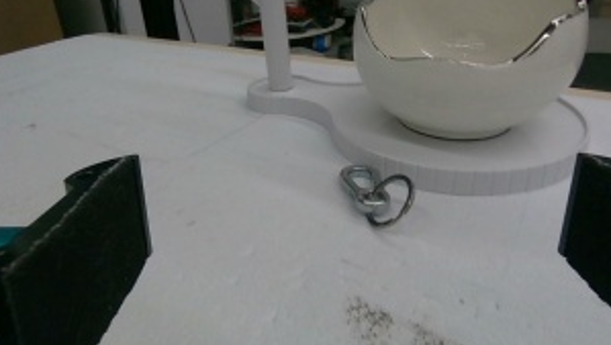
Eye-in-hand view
how far away is pixel <101, 64> from the camera in this shot
A: 146 millimetres B: 535 millimetres C: 279 millimetres D: 1024 millimetres
B
Which of pixel <199, 17> and pixel <276, 31> is at the greater distance from the camera?
A: pixel <199, 17> B: pixel <276, 31>
A
Is it pixel <424, 78> or pixel <473, 45> that's farther from the camera?
A: pixel <473, 45> B: pixel <424, 78>
A
Please compare pixel <440, 92> and pixel <240, 19> and say which is nearer to the camera.
A: pixel <440, 92> B: pixel <240, 19>
A
How far from pixel <199, 17> is pixel <276, 31>?
A: 568 millimetres B: 1873 millimetres C: 1031 millimetres
B
